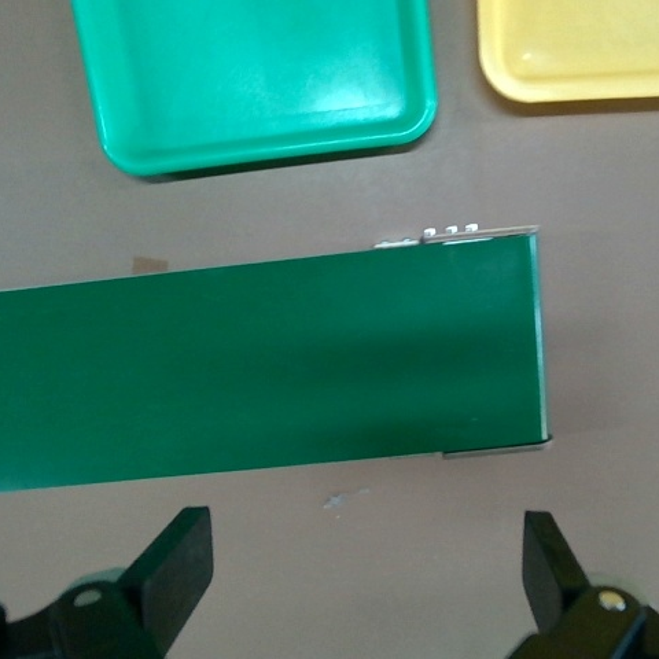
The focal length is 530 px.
Prompt: What's the move from fingertips to the green tray located at [201, 85], per gripper axis?
Response: left: 14.6 cm, then up: 22.0 cm, then forward: 27.3 cm

Prompt: What's the move from fingertips to the yellow tray located at [545, 48], per gripper axis?
Response: right: 11.8 cm, then up: 24.5 cm, then forward: 26.4 cm

